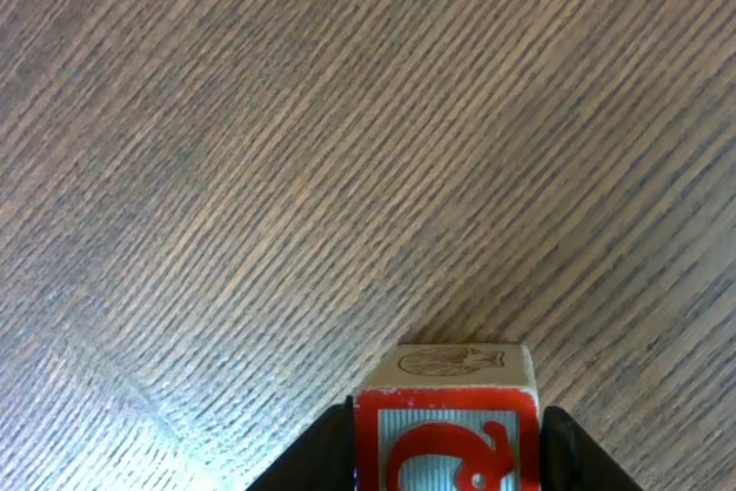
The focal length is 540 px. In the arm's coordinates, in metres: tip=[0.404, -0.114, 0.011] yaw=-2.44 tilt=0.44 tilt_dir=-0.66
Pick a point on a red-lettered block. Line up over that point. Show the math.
Red-lettered block: pixel (445, 371)
Spot straight below the gripper: (446, 431)
Error right in the picture ≈ 0.000 m
Error up in the picture ≈ 0.011 m
Picture right, in the arm's axes = (cos(yaw), sin(yaw)) = (cos(-2.44), sin(-2.44)) = (-0.764, -0.645)
Picture up, in the arm's axes = (-sin(yaw), cos(yaw)) = (0.645, -0.764)
Move = error right × picture right + error up × picture up = 0.000 × (-0.764, -0.645) + 0.011 × (0.645, -0.764) = (0.007, -0.008) m
New position = tip + move = (0.404, -0.114) + (0.007, -0.008) = (0.411, -0.122) m
Length of the move = √(0.007² + (-0.008)²) = 0.011 m
Lined up before moving (within 0.02 m)? 0.011 < 0.02, so yes
